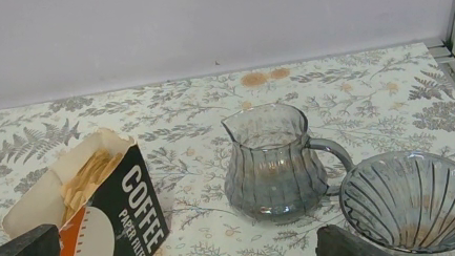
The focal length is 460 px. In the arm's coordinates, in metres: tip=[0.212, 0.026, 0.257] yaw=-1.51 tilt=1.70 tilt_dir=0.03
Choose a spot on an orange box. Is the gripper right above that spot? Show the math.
Orange box: pixel (115, 232)
Spot straight below the gripper: below the picture
Error right in the picture ≈ -0.111 m
Error up in the picture ≈ 0.175 m
Picture right, in the arm's axes = (cos(yaw), sin(yaw)) = (cos(-1.51), sin(-1.51)) = (0.061, -0.998)
Picture up, in the arm's axes = (-sin(yaw), cos(yaw)) = (0.998, 0.061)
Move = error right * picture right + error up * picture up = -0.111 * (0.061, -0.998) + 0.175 * (0.998, 0.061) = (0.168, 0.121) m
Target = tip + move = (0.212, 0.026) + (0.168, 0.121) = (0.380, 0.147) m
Length of the move = sqrt(0.168^2 + 0.121^2) = 0.207 m
Lined up (within 0.02 m)? 0.207 >= 0.02, so no
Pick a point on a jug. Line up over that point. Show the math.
Jug: pixel (275, 178)
Spot straight below the gripper: below the picture
Error right in the picture ≈ 0.041 m
Error up in the picture ≈ 0.229 m
Picture right, in the arm's axes = (cos(yaw), sin(yaw)) = (cos(-1.51), sin(-1.51)) = (0.061, -0.998)
Picture up, in the arm's axes = (-sin(yaw), cos(yaw)) = (0.998, 0.061)
Move = error right * picture right + error up * picture up = 0.041 * (0.061, -0.998) + 0.229 * (0.998, 0.061) = (0.231, -0.027) m
Target = tip + move = (0.212, 0.026) + (0.231, -0.027) = (0.443, -0.001) m
Length of the move = sqrt(0.231^2 + (-0.027)^2) = 0.233 m
Lined up before the move (within 0.02 m)? 0.233 >= 0.02, so no
